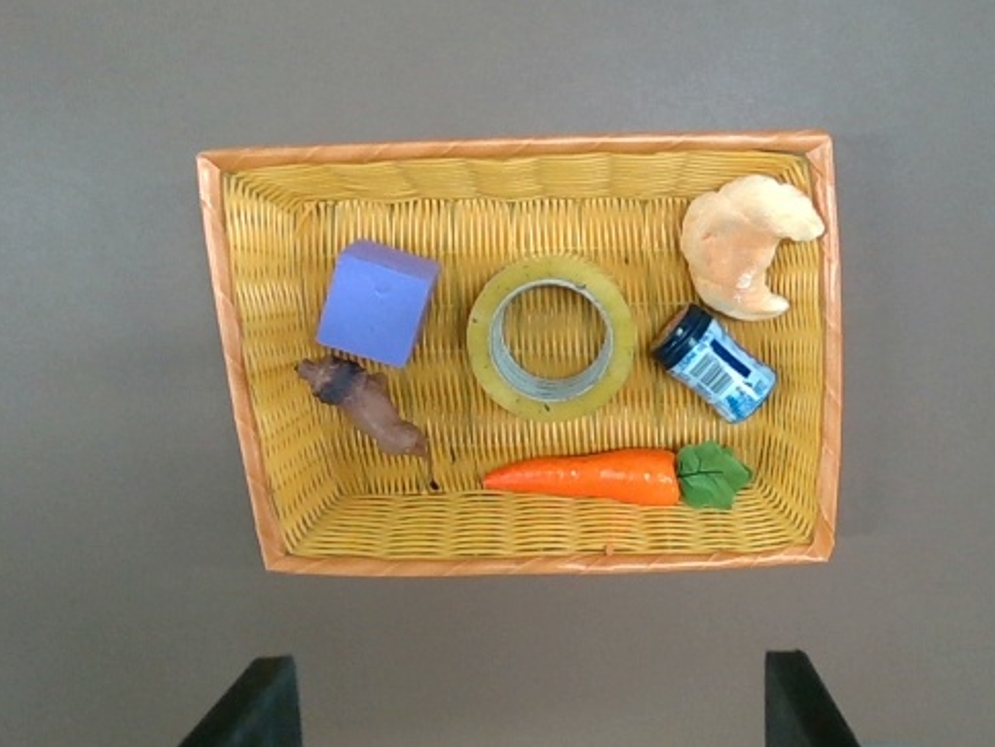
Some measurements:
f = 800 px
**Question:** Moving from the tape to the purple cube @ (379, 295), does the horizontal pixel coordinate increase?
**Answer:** no

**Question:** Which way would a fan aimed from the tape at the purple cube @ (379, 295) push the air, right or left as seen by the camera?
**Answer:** left

